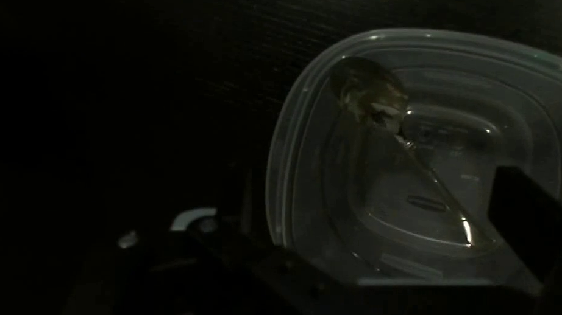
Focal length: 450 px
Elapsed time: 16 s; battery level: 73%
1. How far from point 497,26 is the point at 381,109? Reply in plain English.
Between the point at 381,109 and point 497,26, the distance is 0.107m.
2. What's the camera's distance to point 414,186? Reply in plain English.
The distance between the camera and point 414,186 comes out to 0.301m.
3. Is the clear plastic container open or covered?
It appears open.
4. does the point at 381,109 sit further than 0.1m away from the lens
Yes.
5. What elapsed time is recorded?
The recorded elapsed time is 16 s.
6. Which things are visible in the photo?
A clear plastic container, a shiny translucent object inside it, a dark surface and dark gripper parts.
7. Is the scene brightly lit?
No, the scene is very dark.
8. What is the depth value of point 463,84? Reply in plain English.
The distance between the lens and point 463,84 is 0.259m.
